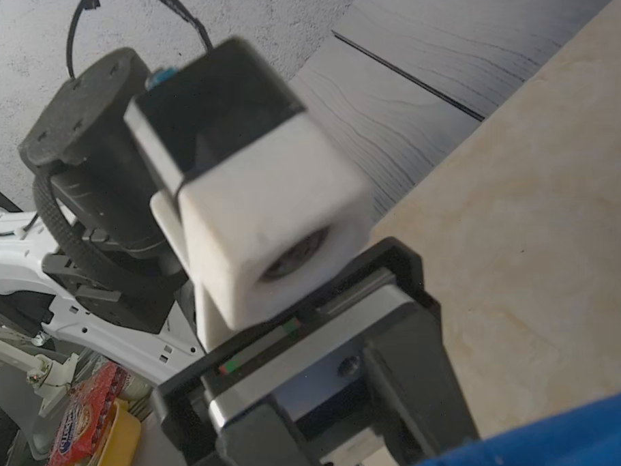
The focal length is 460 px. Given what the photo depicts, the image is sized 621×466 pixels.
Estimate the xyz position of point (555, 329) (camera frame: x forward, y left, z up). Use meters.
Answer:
(0.445, -0.203, -0.081)

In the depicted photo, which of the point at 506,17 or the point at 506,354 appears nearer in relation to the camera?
the point at 506,354

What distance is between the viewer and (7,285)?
0.39 metres

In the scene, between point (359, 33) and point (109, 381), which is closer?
point (359, 33)

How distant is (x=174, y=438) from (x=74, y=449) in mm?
811

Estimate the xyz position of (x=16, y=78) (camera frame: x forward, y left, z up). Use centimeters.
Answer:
(54.5, 38.1, 18.7)

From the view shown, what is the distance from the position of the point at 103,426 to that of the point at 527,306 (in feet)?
2.33

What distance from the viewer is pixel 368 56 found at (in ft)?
2.14

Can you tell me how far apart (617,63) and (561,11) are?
0.13 m

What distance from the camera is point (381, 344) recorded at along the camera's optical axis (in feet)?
0.46

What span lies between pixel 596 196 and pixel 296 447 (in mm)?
458

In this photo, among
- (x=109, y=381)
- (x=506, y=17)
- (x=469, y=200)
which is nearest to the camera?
(x=469, y=200)

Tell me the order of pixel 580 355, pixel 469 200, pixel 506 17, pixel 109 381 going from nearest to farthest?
pixel 580 355
pixel 469 200
pixel 506 17
pixel 109 381

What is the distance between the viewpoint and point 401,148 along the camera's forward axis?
27.94 inches

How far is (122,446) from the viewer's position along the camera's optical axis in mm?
758

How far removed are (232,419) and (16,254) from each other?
1.076 feet

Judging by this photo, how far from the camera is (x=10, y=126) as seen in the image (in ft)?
1.85

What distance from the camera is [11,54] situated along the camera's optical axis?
0.53 metres

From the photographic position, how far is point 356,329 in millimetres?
144

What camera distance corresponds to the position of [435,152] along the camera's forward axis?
71.8cm

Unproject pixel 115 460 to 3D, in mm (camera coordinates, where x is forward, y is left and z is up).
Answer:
(743, 351, -384)

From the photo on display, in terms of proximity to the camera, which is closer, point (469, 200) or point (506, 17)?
point (469, 200)

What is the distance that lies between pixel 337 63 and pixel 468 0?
0.16 meters
